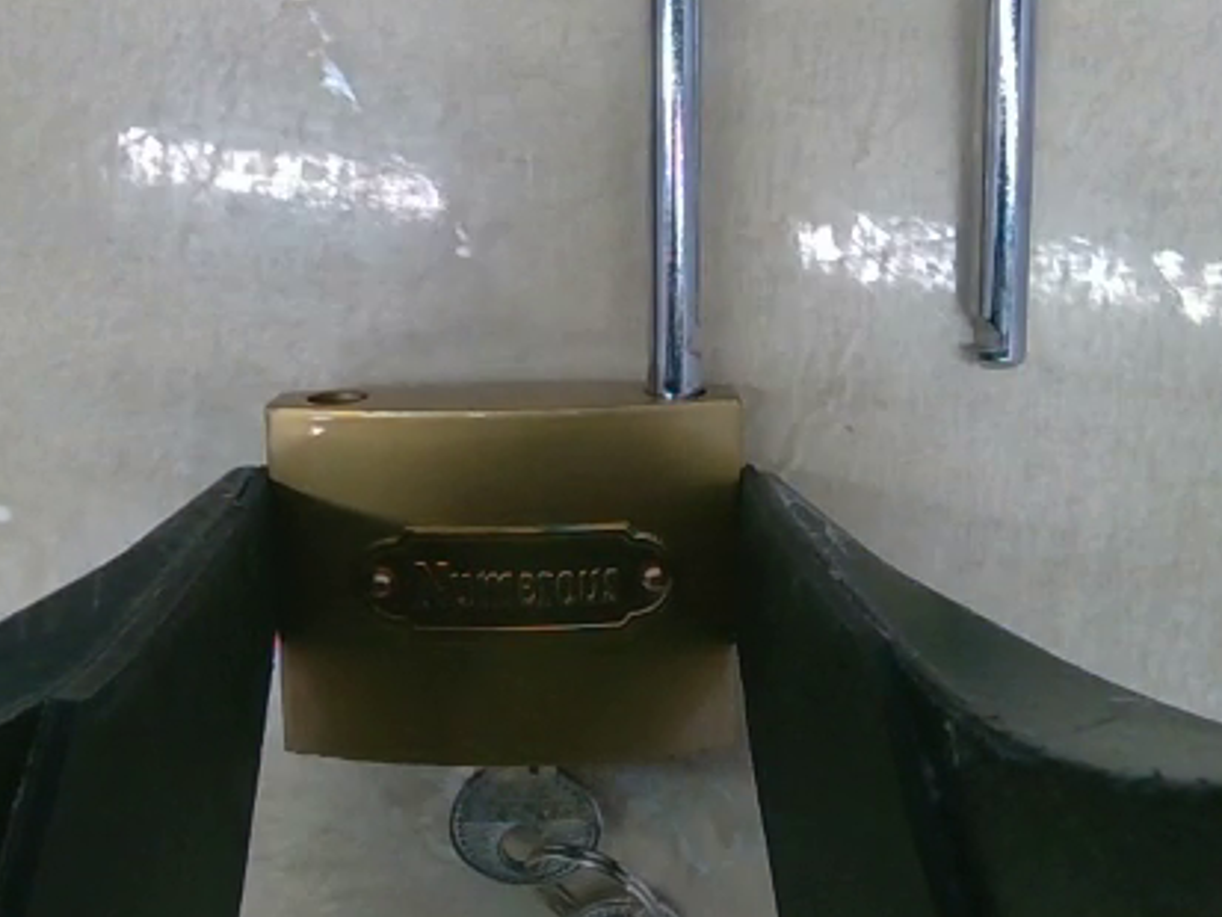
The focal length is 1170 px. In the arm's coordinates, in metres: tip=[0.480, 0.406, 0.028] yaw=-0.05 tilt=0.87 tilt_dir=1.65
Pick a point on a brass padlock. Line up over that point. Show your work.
Brass padlock: pixel (513, 637)
Spot straight below the gripper: (509, 498)
Gap right in the picture ≈ 0.002 m
Gap up in the picture ≈ -0.016 m
Picture right, in the arm's axes = (cos(yaw), sin(yaw)) = (cos(-0.05), sin(-0.05)) = (0.999, -0.050)
Picture up, in the arm's axes = (-sin(yaw), cos(yaw)) = (0.050, 0.999)
Move = gap right × picture right + gap up × picture up = 0.002 × (0.999, -0.050) + (-0.016) × (0.050, 0.999) = (0.001, -0.016) m
Goal = tip + move = (0.480, 0.406) + (0.001, -0.016) = (0.481, 0.390) m
Length of the move = √(0.001² + (-0.016)²) = 0.016 m
Lined up before the move (within 0.02 m)? 0.016 < 0.02, so yes
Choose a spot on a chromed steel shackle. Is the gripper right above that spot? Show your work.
Chromed steel shackle: pixel (679, 45)
Spot straight below the gripper: (509, 498)
Gap right in the picture ≈ 0.021 m
Gap up in the picture ≈ 0.057 m
Picture right, in the arm's axes = (cos(yaw), sin(yaw)) = (cos(-0.05), sin(-0.05)) = (0.999, -0.050)
Picture up, in the arm's axes = (-sin(yaw), cos(yaw)) = (0.050, 0.999)
Move = gap right × picture right + gap up × picture up = 0.021 × (0.999, -0.050) + 0.057 × (0.050, 0.999) = (0.024, 0.056) m
Goal = tip + move = (0.480, 0.406) + (0.024, 0.056) = (0.504, 0.462) m
Length of the move = √(0.024² + 0.056²) = 0.061 m
Lined up (within 0.02 m)? 0.061 ≥ 0.02, so no
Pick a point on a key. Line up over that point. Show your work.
Key: pixel (513, 823)
Spot straight below the gripper: (509, 498)
Gap right in the picture ≈ 0.000 m
Gap up in the picture ≈ -0.046 m
Picture right, in the arm's axes = (cos(yaw), sin(yaw)) = (cos(-0.05), sin(-0.05)) = (0.999, -0.050)
Picture up, in the arm's axes = (-sin(yaw), cos(yaw)) = (0.050, 0.999)
Move = gap right × picture right + gap up × picture up = 0.000 × (0.999, -0.050) + (-0.046) × (0.050, 0.999) = (-0.002, -0.046) m
Goal = tip + move = (0.480, 0.406) + (-0.002, -0.046) = (0.478, 0.360) m
Length of the move = √((-0.002)² + (-0.046)²) = 0.046 m
Lined up before the move (within 0.02 m)? 0.046 ≥ 0.02, so no
